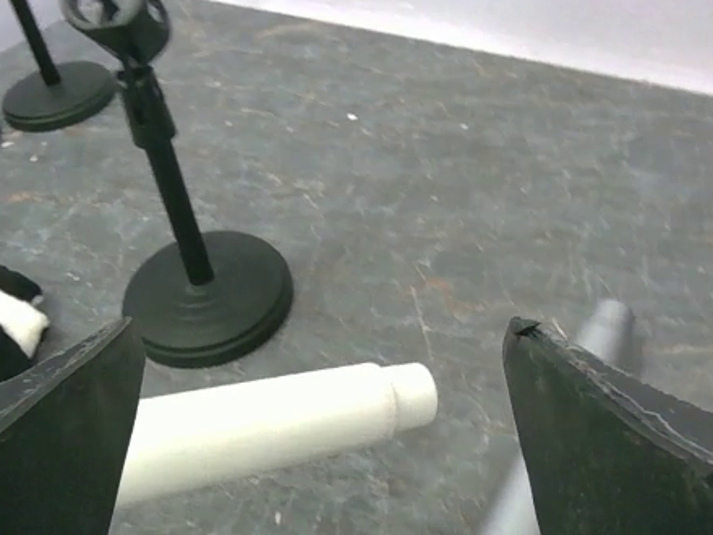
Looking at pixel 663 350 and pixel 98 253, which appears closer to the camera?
pixel 663 350

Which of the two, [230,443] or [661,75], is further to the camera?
[661,75]

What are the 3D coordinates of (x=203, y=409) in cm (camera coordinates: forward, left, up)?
(23.6, 5.2, -4.8)

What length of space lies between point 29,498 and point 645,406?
0.278 ft

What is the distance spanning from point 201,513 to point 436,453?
0.406ft

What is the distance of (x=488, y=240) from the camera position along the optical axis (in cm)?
47.7

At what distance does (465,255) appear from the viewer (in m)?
0.469

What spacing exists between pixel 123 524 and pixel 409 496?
0.145 meters

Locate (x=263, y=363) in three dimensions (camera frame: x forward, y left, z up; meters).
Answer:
(0.420, 0.056, -0.058)

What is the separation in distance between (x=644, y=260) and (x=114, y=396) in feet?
1.295

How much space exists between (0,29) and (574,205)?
2.453ft

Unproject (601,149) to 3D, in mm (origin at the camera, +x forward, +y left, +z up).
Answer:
(539, -186, 90)

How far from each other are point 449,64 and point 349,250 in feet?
0.879

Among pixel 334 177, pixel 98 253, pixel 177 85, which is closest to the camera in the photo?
pixel 98 253

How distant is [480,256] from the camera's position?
0.468 metres

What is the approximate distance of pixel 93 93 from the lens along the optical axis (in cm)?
65.8

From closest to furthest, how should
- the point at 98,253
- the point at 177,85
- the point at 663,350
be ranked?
the point at 663,350
the point at 98,253
the point at 177,85

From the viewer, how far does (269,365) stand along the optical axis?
0.418m

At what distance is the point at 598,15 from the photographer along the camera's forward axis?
0.623 m

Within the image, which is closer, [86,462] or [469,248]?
[86,462]

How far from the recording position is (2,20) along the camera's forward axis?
2.810 ft

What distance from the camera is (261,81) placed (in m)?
0.670

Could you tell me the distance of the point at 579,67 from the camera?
2.130ft
